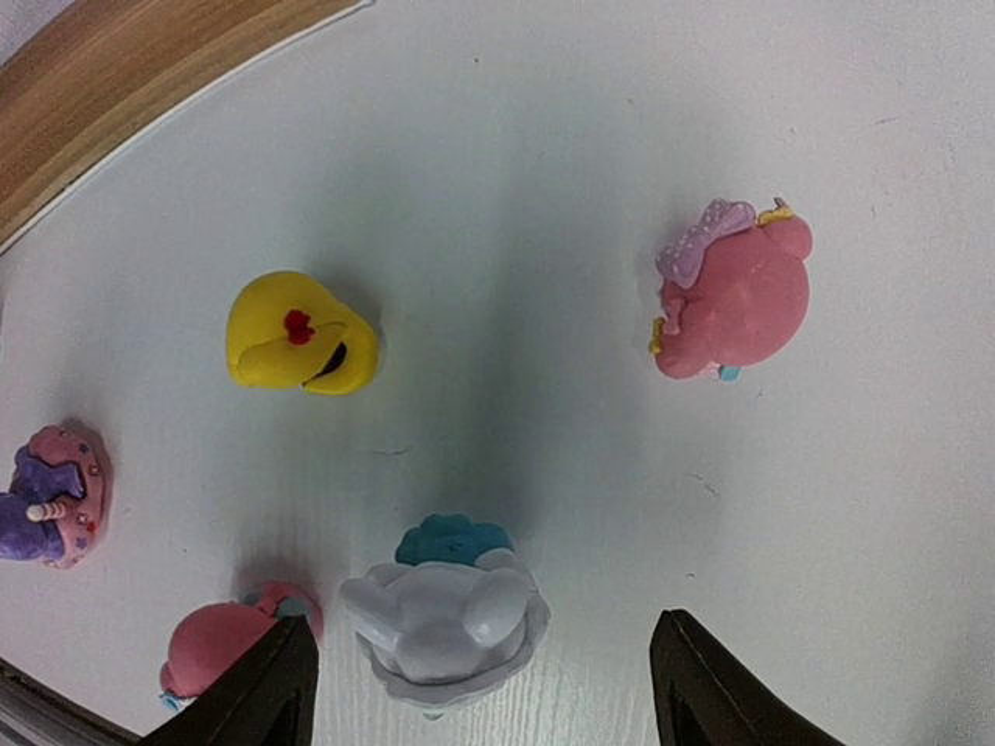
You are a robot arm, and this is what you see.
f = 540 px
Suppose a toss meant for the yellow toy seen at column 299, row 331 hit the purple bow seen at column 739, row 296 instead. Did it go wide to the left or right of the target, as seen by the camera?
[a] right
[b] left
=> a
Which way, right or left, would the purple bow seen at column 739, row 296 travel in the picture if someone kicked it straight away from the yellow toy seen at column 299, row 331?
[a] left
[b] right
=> b
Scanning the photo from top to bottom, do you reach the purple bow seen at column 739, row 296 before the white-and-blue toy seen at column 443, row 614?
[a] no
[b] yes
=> b
